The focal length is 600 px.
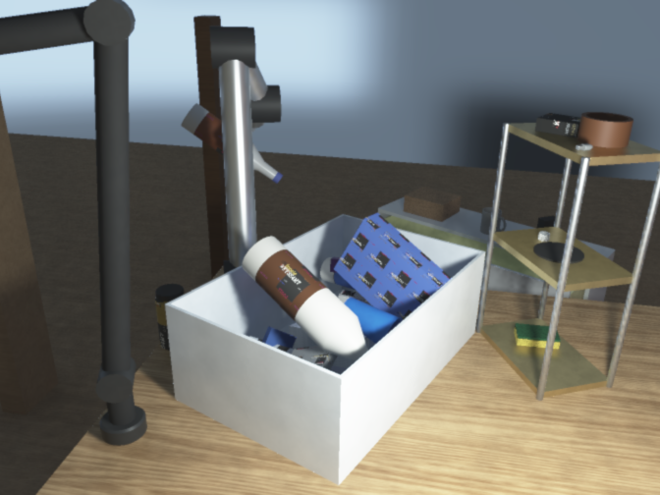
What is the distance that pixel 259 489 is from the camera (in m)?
1.023

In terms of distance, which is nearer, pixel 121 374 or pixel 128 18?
pixel 128 18

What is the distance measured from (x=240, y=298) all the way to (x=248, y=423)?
29.6 cm

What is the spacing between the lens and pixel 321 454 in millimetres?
1031

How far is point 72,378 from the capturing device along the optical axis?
263.3cm

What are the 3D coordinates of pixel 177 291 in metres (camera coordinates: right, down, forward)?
(-0.338, 0.097, 1.356)

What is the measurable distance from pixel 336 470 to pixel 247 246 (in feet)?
1.864

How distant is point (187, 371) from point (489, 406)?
61.0 centimetres

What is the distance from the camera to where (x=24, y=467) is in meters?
2.166

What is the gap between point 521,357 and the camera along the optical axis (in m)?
1.359

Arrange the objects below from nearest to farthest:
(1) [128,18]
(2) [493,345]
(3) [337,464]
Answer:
(1) [128,18], (3) [337,464], (2) [493,345]

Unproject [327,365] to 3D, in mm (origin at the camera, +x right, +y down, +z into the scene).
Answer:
(-4, 217, 1112)

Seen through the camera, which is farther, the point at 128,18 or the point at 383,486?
the point at 383,486

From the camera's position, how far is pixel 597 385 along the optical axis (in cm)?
128.1

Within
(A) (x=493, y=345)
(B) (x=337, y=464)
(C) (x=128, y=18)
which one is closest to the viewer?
(C) (x=128, y=18)

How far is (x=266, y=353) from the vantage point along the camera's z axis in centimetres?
102.6

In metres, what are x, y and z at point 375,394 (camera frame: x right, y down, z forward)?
(0.081, 0.260, 1.068)

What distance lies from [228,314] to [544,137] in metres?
0.742

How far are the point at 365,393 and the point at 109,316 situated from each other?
1.474 feet

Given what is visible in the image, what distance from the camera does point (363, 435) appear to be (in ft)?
3.509

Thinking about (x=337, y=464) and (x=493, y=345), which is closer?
(x=337, y=464)

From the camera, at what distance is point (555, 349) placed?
1.393 meters

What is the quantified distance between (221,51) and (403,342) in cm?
70.7
